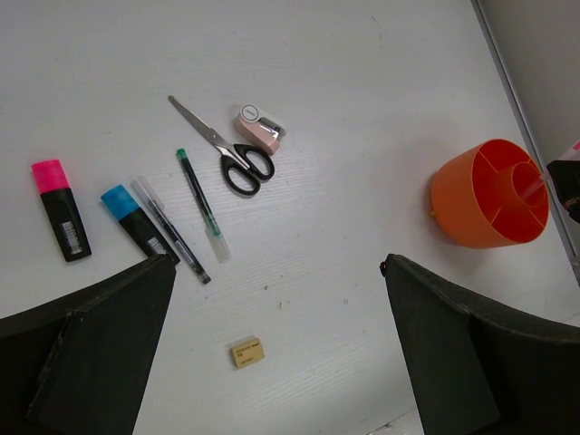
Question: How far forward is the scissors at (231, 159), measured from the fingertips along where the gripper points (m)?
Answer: 0.251 metres.

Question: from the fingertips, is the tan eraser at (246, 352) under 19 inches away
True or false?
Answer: True.

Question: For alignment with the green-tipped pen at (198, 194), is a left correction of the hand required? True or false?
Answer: True.

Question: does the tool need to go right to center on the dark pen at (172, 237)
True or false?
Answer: False.

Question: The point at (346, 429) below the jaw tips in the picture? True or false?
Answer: True.

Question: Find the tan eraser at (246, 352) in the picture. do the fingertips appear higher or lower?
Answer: Higher.

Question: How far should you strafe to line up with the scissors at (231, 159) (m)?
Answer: Left 0.068 metres.

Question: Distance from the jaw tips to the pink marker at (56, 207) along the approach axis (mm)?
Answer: 150 millimetres.

